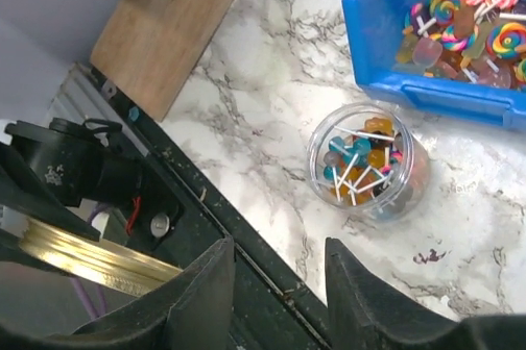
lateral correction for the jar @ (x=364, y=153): right
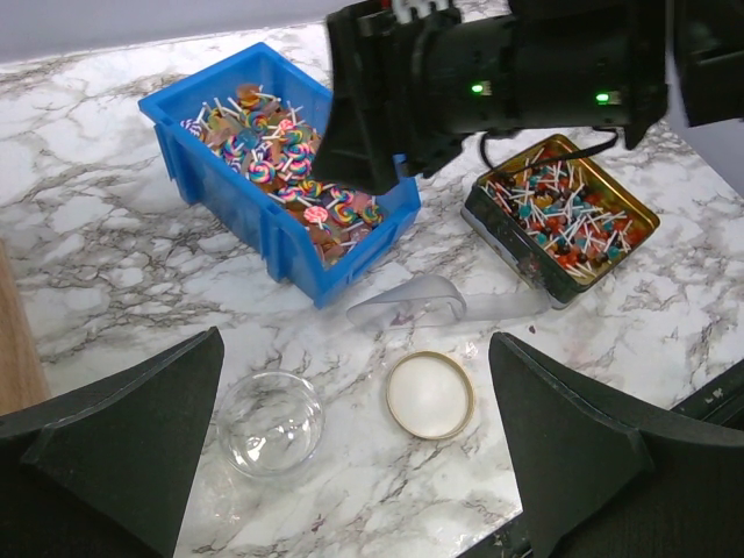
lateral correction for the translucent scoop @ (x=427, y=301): right
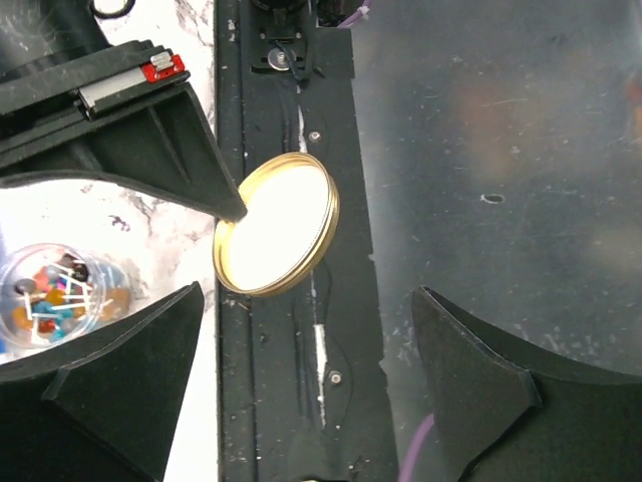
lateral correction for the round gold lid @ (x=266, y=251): left
